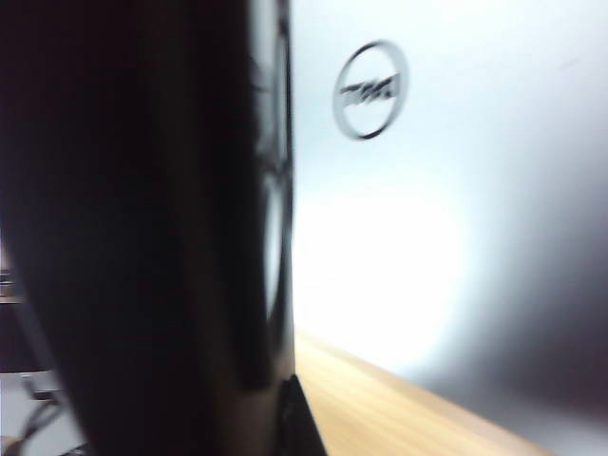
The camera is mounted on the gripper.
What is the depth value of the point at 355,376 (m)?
Around 0.215 meters.

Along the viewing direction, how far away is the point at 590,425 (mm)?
Around 114 millimeters.

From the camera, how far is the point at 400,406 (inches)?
Around 7.6 inches.

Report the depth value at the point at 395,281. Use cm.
Around 16.9 centimeters.

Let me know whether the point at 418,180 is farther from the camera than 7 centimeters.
Yep.

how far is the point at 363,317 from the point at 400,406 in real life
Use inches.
Around 1.8 inches.

